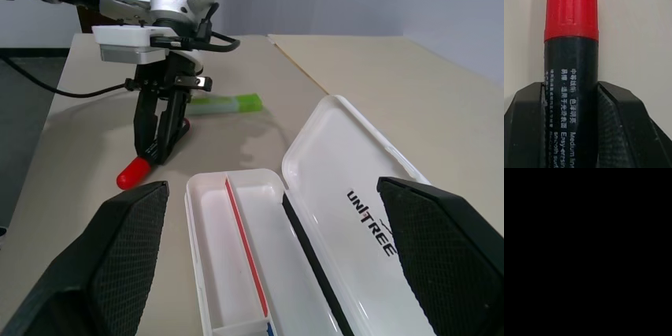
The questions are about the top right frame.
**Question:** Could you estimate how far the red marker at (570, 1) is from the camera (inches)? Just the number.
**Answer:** 3.7

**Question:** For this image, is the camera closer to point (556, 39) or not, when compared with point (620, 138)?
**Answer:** No

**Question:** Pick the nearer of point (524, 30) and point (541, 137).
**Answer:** point (541, 137)

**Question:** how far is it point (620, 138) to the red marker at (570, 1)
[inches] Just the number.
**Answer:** 1.9

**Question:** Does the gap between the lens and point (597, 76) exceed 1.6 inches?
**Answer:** Yes

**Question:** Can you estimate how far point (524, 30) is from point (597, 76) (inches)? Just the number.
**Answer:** 1.3

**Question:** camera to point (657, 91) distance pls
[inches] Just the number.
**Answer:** 4.1

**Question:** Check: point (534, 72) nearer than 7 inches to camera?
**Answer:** Yes

